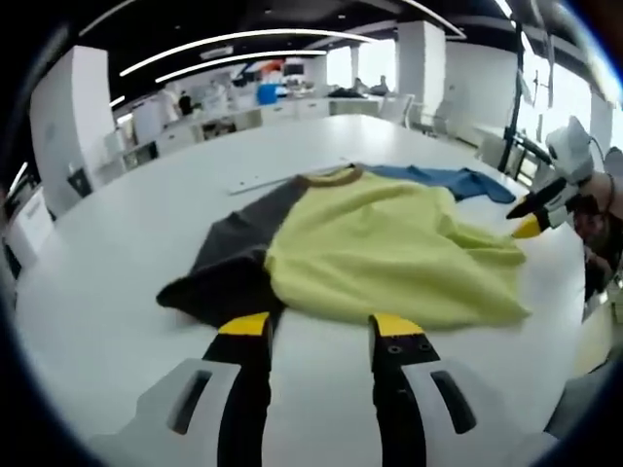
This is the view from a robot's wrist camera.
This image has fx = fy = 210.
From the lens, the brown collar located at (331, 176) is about 37 centimeters away.
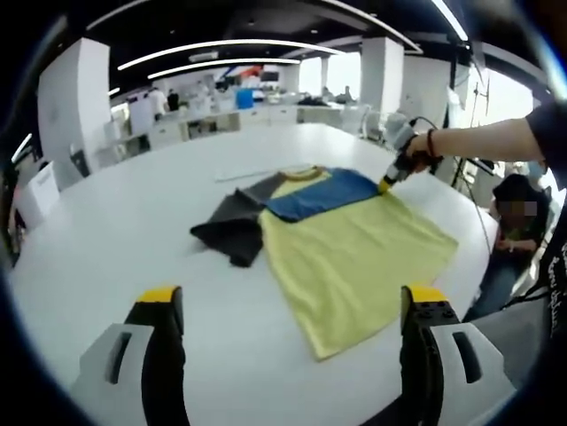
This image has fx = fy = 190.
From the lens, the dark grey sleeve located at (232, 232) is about 31 centimeters away.
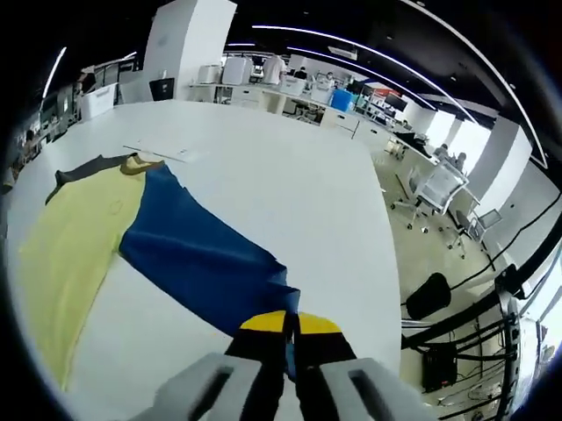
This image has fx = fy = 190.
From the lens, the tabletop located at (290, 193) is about 33 centimeters away.
